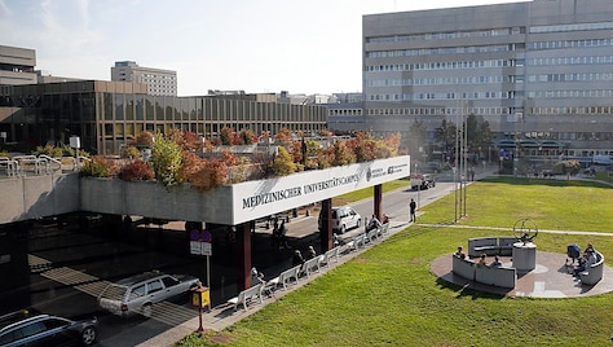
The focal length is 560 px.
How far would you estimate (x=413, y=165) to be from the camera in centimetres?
7774

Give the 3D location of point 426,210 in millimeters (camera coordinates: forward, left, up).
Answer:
(41901, -8973, -2762)

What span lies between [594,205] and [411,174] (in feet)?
93.7

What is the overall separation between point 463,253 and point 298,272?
8.07 m

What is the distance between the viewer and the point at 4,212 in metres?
18.0

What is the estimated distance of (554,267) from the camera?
24031 millimetres

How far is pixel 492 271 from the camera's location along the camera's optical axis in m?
21.4

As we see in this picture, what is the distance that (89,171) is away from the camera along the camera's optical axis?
2084 cm

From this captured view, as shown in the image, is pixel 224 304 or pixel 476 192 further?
pixel 476 192

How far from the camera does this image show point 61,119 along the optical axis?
3698cm

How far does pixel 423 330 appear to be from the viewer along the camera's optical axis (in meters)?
17.1

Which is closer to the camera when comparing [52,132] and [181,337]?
[181,337]

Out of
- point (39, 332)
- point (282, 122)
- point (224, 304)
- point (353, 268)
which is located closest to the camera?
point (39, 332)

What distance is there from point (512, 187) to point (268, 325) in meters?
45.5

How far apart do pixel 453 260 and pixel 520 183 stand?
4156 centimetres

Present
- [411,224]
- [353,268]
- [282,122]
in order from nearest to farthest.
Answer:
[353,268], [411,224], [282,122]

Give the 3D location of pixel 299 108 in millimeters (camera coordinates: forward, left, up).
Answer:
(59464, 719, 6872)

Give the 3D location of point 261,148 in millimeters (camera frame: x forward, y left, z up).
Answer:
(26944, 2104, 1198)

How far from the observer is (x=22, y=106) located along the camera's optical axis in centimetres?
3928

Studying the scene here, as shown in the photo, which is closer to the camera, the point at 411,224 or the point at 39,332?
the point at 39,332

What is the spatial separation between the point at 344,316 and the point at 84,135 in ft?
78.6

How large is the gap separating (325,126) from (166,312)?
1912 inches

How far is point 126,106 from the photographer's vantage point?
3735 centimetres
